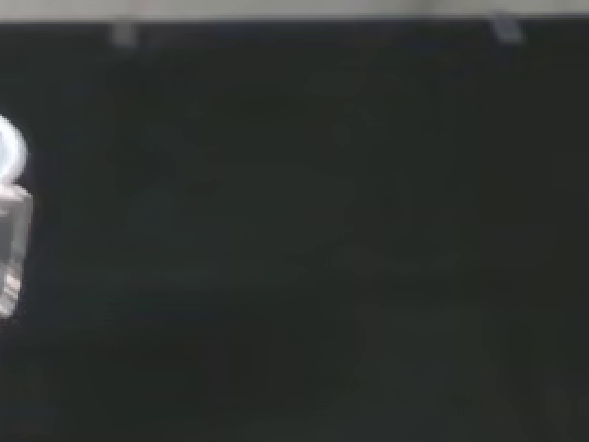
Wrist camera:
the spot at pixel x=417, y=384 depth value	71 cm.
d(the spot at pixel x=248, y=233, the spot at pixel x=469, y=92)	24 cm.
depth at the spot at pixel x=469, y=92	97 cm.
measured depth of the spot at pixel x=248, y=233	82 cm.
